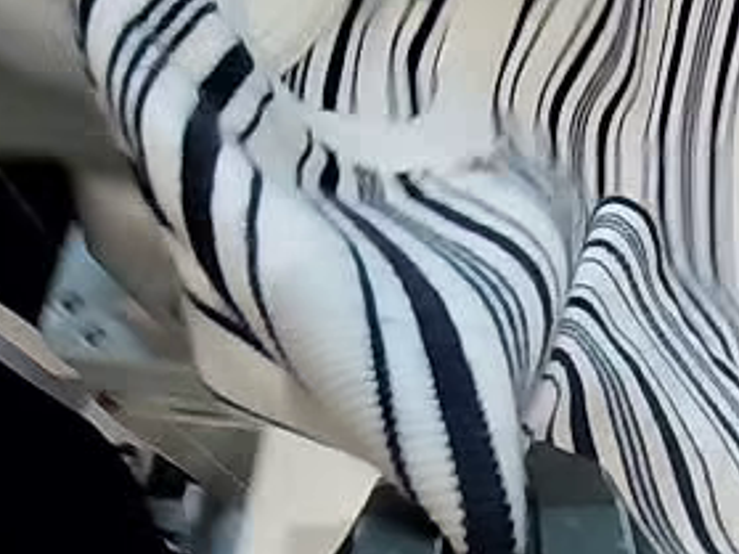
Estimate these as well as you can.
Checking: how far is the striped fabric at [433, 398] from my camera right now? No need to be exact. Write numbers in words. Seven centimetres
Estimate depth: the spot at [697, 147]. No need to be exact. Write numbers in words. Twenty-three centimetres
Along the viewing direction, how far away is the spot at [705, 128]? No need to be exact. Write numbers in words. Twenty-four centimetres
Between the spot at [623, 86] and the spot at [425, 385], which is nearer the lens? The spot at [425, 385]
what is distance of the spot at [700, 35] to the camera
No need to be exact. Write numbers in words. Twenty-six centimetres
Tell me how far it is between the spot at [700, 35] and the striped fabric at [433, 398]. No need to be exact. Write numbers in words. Twenty-three centimetres
